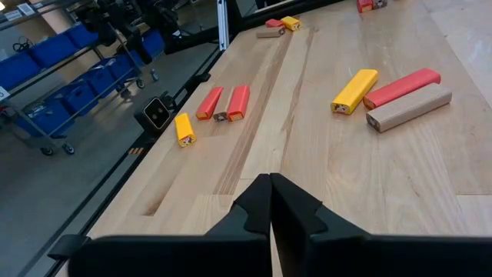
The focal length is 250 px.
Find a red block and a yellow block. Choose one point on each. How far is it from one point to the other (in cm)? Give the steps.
Red block: pixel (426, 76), depth ~ 26.4 cm
Yellow block: pixel (344, 104), depth ~ 28.1 cm
Gap across the image ~ 8.7 cm
Depth gap = 28.1 - 26.4 = 1.7 cm
Straight-line distance = sqrt(gap across the image**2 + depth gap**2) = sqrt(8.7**2 + 1.7**2) = 8.9 cm
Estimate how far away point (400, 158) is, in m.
0.217
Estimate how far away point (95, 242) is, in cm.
3.4
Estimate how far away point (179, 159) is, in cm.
34.3
